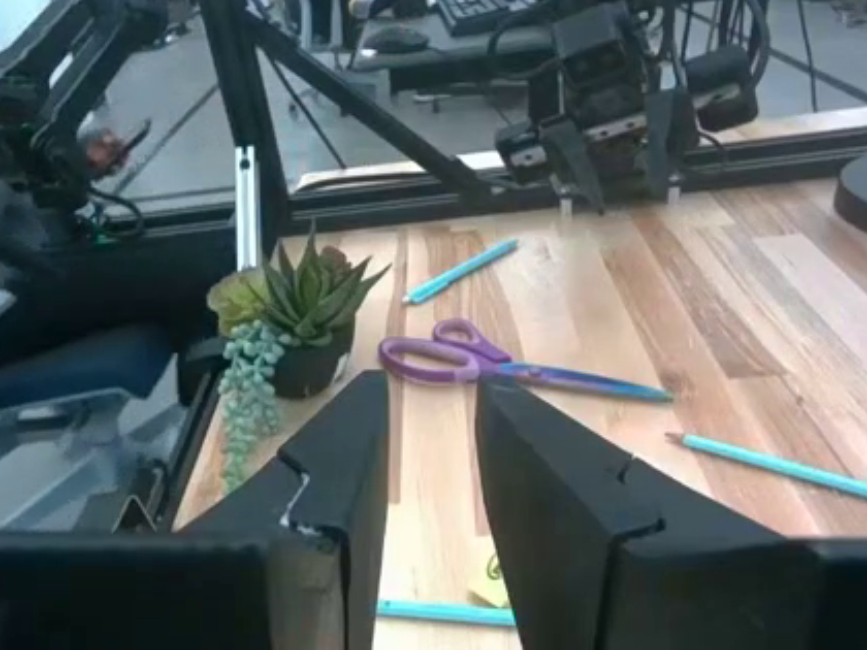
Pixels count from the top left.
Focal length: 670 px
> If you cut the photo vertically between the scissors @ x=457, y=347 and the thin teal pen @ x=795, y=471, would the thin teal pen @ x=795, y=471 be on the right-hand piece?
yes
> If you packed items into a bag while scanning the picture left to right, would the scissors @ x=457, y=347 go in after the thin teal pen @ x=795, y=471?
no
